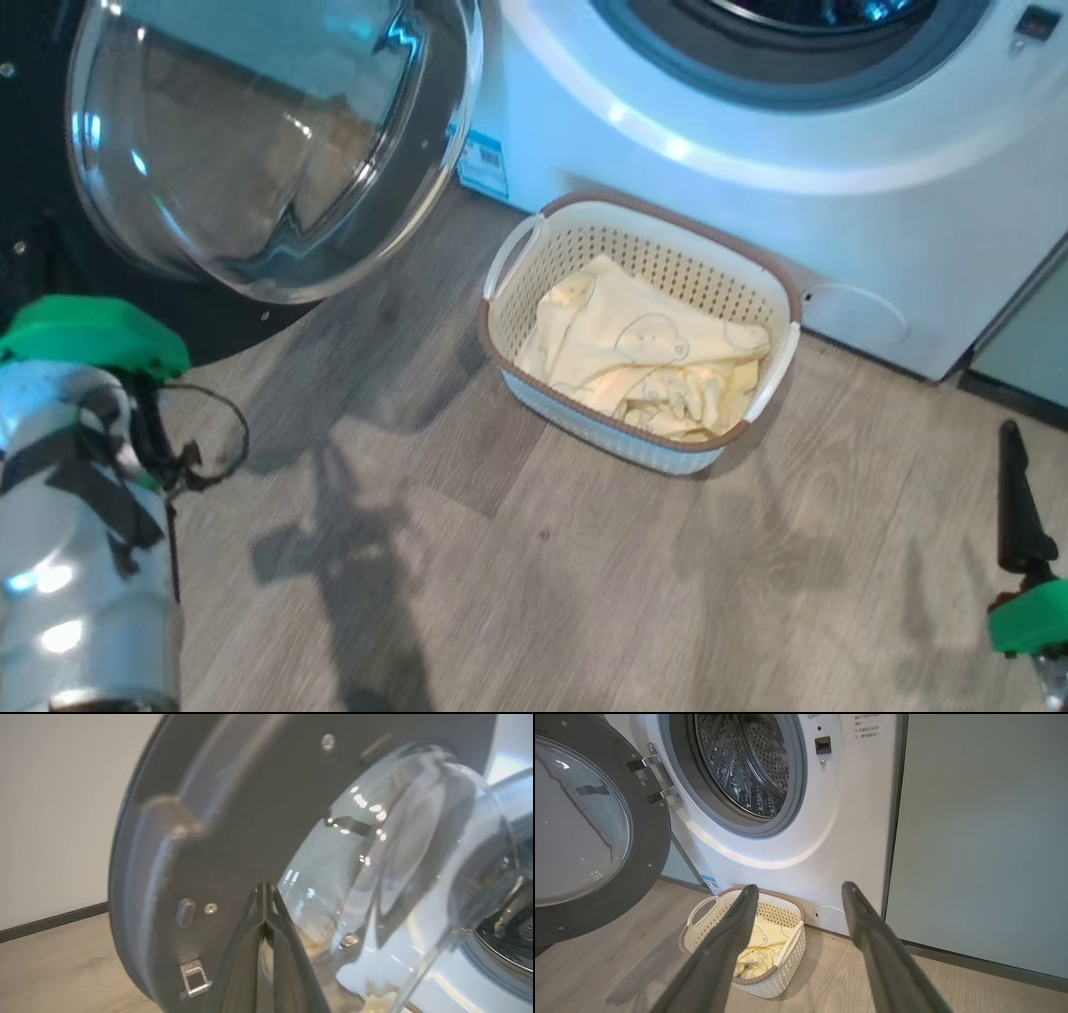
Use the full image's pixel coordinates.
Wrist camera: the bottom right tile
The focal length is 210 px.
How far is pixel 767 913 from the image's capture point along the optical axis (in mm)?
588

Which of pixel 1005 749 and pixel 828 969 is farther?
pixel 828 969

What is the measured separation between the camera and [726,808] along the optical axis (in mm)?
504

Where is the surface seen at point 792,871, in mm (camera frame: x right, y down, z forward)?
(-19, 19, 471)

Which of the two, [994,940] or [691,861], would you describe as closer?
[994,940]

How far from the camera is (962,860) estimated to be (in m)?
0.286

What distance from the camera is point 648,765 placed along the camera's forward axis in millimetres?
439

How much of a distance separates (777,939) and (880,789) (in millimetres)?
399

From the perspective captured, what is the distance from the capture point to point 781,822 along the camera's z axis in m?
0.415

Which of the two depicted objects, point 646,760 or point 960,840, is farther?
point 646,760

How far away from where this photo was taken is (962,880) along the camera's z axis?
30.5 cm

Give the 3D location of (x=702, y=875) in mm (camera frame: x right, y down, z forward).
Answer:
(-343, 43, 711)

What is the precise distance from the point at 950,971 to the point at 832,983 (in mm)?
275

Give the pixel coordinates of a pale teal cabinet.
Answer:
(984, 839)

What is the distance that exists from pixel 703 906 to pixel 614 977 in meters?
0.409

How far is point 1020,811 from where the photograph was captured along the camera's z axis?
22.1 cm

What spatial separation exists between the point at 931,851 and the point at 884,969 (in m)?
0.292

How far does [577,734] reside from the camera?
13.09 inches

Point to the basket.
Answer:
(781,980)
